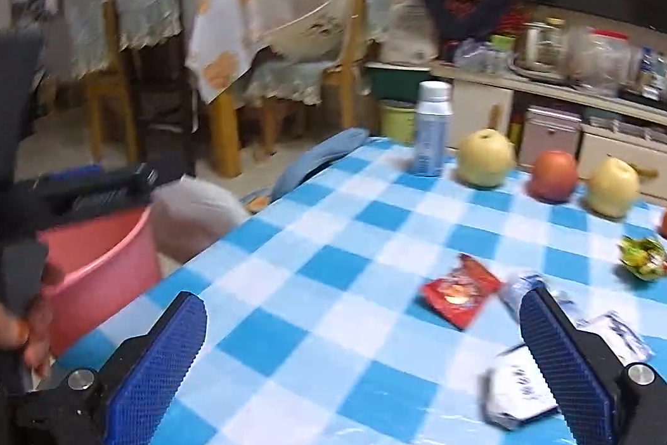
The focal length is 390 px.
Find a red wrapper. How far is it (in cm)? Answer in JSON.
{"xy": [458, 284], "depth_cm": 32.8}
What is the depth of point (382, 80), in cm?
171.1
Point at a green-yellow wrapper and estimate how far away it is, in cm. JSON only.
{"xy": [645, 258], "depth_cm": 33.1}
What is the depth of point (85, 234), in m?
0.419
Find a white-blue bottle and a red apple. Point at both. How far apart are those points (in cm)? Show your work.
White-blue bottle: at (432, 136), depth ≈ 54.3 cm
Red apple: at (553, 174), depth ≈ 49.1 cm
Difference in the image plane ≈ 17.1 cm
Depth difference = 54.3 - 49.1 = 5.2 cm
Distance = √(difference in the image plane² + depth difference²) = √(17.1² + 5.2²) = 17.9 cm
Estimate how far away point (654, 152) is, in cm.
120.3
